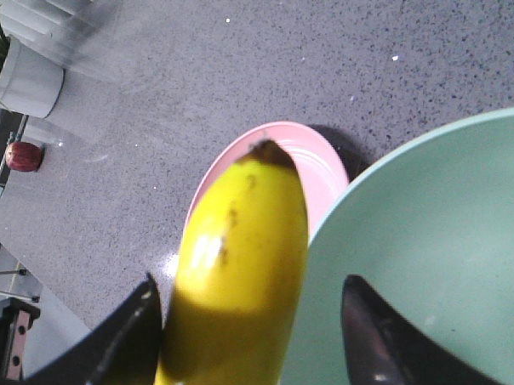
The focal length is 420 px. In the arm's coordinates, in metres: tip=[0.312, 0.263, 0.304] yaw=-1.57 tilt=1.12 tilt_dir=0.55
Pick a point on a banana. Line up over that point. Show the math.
Banana: pixel (244, 244)
Spot straight below the gripper: (249, 308)
Offset right in the picture ≈ 0.018 m
Offset up in the picture ≈ 0.009 m
Picture right, in the arm's axes = (cos(yaw), sin(yaw)) = (cos(-1.57), sin(-1.57)) = (0.001, -1.000)
Picture up, in the arm's axes = (-sin(yaw), cos(yaw)) = (1.000, 0.001)
Move = offset right × picture right + offset up × picture up = 0.018 × (0.001, -1.000) + 0.009 × (1.000, 0.001) = (0.009, -0.018) m
Target = tip + move = (0.312, 0.263) + (0.009, -0.018) = (0.321, 0.245) m
Length of the move = √(0.009² + (-0.018)²) = 0.02012 m
Already lined up (within 0.02 m)? 0.02012 ≥ 0.02, so no
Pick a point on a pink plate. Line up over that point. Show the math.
Pink plate: pixel (323, 176)
Spot straight below the gripper: (249, 308)
Offset right in the picture ≈ -0.075 m (measured parallel to the ground, though from here the point appears right of the landing spot)
Offset up in the picture ≈ 0.143 m
Picture right, in the arm's axes = (cos(yaw), sin(yaw)) = (cos(-1.57), sin(-1.57)) = (0.001, -1.000)
Picture up, in the arm's axes = (-sin(yaw), cos(yaw)) = (1.000, 0.001)
Move = offset right × picture right + offset up × picture up = -0.075 × (0.001, -1.000) + 0.143 × (1.000, 0.001) = (0.143, 0.075) m
Target = tip + move = (0.312, 0.263) + (0.143, 0.075) = (0.455, 0.338) m
Length of the move = √(0.143² + 0.075²) = 0.161 m
Already lined up (within 0.02 m)? 0.161 ≥ 0.02, so no
